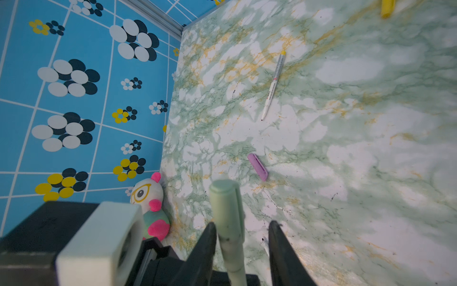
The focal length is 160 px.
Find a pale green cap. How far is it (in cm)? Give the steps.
Position in the image: (226, 205)
Edge pixels: (222, 179), (231, 236)
Size in the image = √((231 - 222)² + (236 - 179)²) = 58 px
True size ≈ 2.8 cm
Distance = focal length · true size / size in the image = 160 · 2.8 / 58 = 7.7 cm
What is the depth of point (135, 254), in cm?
9.1
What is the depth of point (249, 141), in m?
0.337
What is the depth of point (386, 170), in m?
0.198
